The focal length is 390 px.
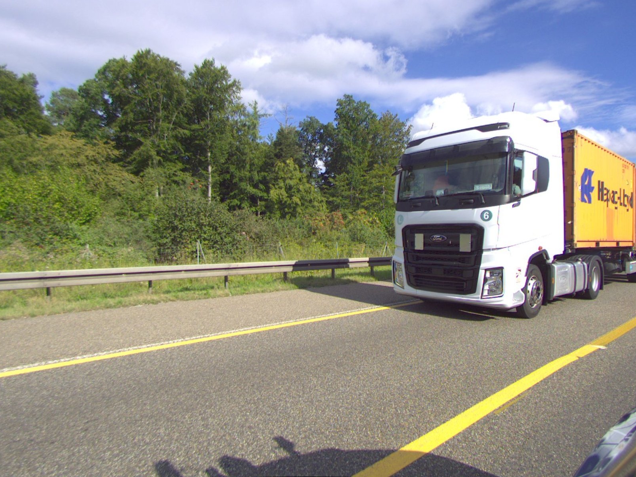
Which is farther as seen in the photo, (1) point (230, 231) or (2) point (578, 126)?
(1) point (230, 231)

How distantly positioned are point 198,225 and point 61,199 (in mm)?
6551

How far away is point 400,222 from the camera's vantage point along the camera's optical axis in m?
8.28

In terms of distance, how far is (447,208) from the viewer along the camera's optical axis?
747 cm

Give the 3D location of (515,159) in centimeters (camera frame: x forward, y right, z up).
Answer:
(706, 348, 133)

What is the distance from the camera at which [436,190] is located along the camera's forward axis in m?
9.23

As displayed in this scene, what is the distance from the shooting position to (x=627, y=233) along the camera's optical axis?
12131 mm

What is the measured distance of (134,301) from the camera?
8.25 meters

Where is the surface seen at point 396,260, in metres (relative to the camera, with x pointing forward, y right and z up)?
(8.60, 1.70, -0.45)

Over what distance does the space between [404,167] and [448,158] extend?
3.21 feet

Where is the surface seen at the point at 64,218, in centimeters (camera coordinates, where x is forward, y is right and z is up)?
(1836, -1205, 90)

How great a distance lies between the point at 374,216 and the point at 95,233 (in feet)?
62.9

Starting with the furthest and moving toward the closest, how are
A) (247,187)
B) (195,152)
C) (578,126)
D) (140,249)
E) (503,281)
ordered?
(247,187)
(195,152)
(140,249)
(578,126)
(503,281)

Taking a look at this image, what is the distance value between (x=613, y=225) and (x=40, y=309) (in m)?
13.9

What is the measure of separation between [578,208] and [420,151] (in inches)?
157

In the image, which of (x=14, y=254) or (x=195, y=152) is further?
(x=195, y=152)

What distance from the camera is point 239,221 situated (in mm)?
20364

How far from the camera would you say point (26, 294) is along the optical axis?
8.65m

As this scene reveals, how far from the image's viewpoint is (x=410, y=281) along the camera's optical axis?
26.7ft

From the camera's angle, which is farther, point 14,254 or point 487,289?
point 14,254

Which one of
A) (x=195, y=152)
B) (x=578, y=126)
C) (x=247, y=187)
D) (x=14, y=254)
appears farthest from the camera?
(x=247, y=187)

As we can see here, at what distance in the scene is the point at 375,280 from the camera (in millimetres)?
13247

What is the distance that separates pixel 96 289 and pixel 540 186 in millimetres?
10064
